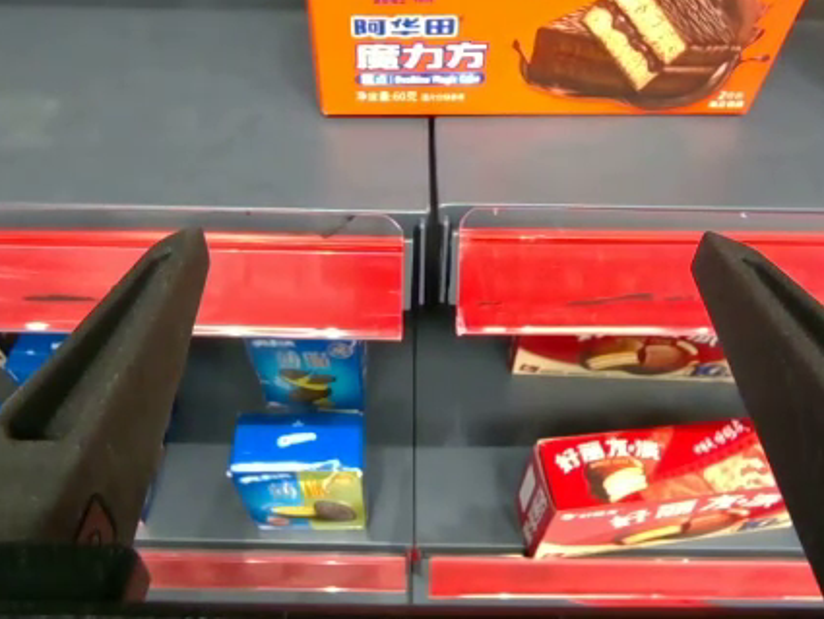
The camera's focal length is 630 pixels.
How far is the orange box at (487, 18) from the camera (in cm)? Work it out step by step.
Real span ≈ 18.0 cm
Opposite edges: (309, 18), (795, 18)
Span in pixels = 795 - 309 = 486 px
Depth = focal length × real span / span in pixels = 630 × 18.0 / 486 = 23.3 cm
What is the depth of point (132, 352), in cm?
8.8
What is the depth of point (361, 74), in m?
0.251
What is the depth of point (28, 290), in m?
0.236
